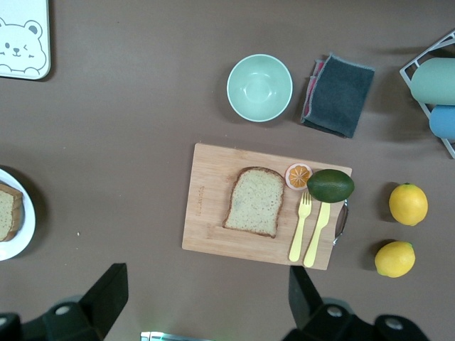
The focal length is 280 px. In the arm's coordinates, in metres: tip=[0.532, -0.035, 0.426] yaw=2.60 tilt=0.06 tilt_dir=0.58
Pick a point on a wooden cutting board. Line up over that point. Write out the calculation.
Wooden cutting board: at (217, 165)
Spot straight below the gripper: (227, 166)
Gap right in the image ≈ -0.022 m
Gap up in the image ≈ 0.002 m
Image right, in the arm's axes = (cos(yaw), sin(yaw)) = (cos(2.60), sin(2.60)) = (-0.857, 0.516)
Image up, in the arm's axes = (-sin(yaw), cos(yaw)) = (-0.516, -0.857)
Move = gap right × image right + gap up × image up = -0.022 × (-0.857, 0.516) + 0.002 × (-0.516, -0.857) = (0.018, -0.013) m
Goal = tip + move = (0.532, -0.035) + (0.018, -0.013) = (0.550, -0.048) m
Distance to move = √(0.018² + (-0.013)²) = 0.022 m
Lined up before moving (within 0.02 m)? 0.022 ≥ 0.02, so no
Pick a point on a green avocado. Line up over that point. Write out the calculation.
Green avocado: at (330, 186)
Spot straight below the gripper: (227, 166)
Gap right in the image ≈ 0.193 m
Gap up in the image ≈ -0.031 m
Image right, in the arm's axes = (cos(yaw), sin(yaw)) = (cos(2.60), sin(2.60)) = (-0.857, 0.516)
Image up, in the arm's axes = (-sin(yaw), cos(yaw)) = (-0.516, -0.857)
Move = gap right × image right + gap up × image up = 0.193 × (-0.857, 0.516) + (-0.031) × (-0.516, -0.857) = (-0.149, 0.126) m
Goal = tip + move = (0.532, -0.035) + (-0.149, 0.126) = (0.383, 0.091) m
Distance to move = √((-0.149)² + 0.126²) = 0.195 m
Lined up before moving (within 0.02 m)? 0.195 ≥ 0.02, so no
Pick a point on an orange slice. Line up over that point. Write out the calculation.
Orange slice: at (299, 173)
Spot straight below the gripper: (227, 166)
Gap right in the image ≈ 0.147 m
Gap up in the image ≈ -0.015 m
Image right, in the arm's axes = (cos(yaw), sin(yaw)) = (cos(2.60), sin(2.60)) = (-0.857, 0.516)
Image up, in the arm's axes = (-sin(yaw), cos(yaw)) = (-0.516, -0.857)
Move = gap right × image right + gap up × image up = 0.147 × (-0.857, 0.516) + (-0.015) × (-0.516, -0.857) = (-0.118, 0.089) m
Goal = tip + move = (0.532, -0.035) + (-0.118, 0.089) = (0.414, 0.054) m
Distance to move = √((-0.118)² + 0.089²) = 0.148 m
Lined up before moving (within 0.02 m)? 0.148 ≥ 0.02, so no
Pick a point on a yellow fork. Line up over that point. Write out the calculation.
Yellow fork: at (306, 202)
Spot straight below the gripper: (227, 166)
Gap right in the image ≈ 0.162 m
Gap up in the image ≈ -0.075 m
Image right, in the arm's axes = (cos(yaw), sin(yaw)) = (cos(2.60), sin(2.60)) = (-0.857, 0.516)
Image up, in the arm's axes = (-sin(yaw), cos(yaw)) = (-0.516, -0.857)
Move = gap right × image right + gap up × image up = 0.162 × (-0.857, 0.516) + (-0.075) × (-0.516, -0.857) = (-0.100, 0.148) m
Goal = tip + move = (0.532, -0.035) + (-0.100, 0.148) = (0.432, 0.113) m
Distance to move = √((-0.100)² + 0.148²) = 0.179 m
Lined up before moving (within 0.02 m)? 0.179 ≥ 0.02, so no
